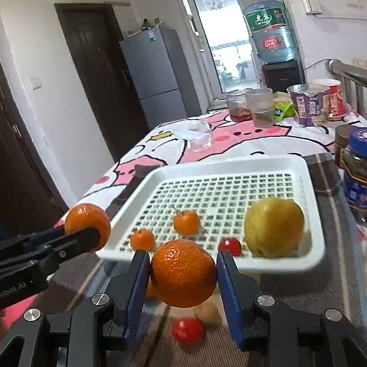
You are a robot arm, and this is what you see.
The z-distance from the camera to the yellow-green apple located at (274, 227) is 0.22 metres.
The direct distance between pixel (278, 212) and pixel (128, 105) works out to 2.47 metres.
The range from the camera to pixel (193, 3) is 2.34 metres.
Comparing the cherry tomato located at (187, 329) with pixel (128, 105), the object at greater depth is pixel (128, 105).
